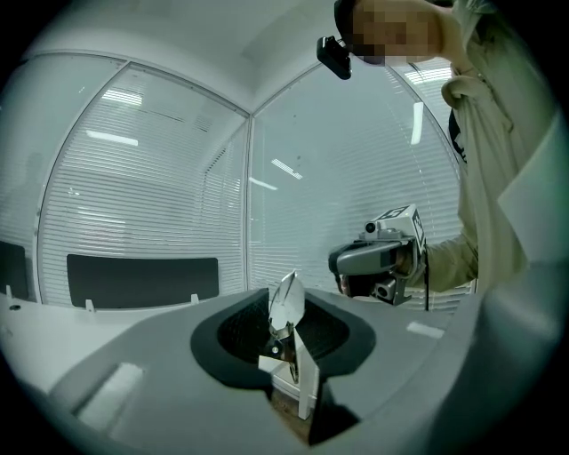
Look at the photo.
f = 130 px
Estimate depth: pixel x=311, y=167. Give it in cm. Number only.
59.7
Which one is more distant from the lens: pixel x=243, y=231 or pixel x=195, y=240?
pixel x=243, y=231
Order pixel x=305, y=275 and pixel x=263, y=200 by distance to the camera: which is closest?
pixel x=305, y=275
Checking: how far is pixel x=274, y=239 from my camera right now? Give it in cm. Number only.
72.0
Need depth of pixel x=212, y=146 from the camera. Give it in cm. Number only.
76.0
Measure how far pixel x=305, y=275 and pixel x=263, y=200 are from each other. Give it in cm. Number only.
49.2
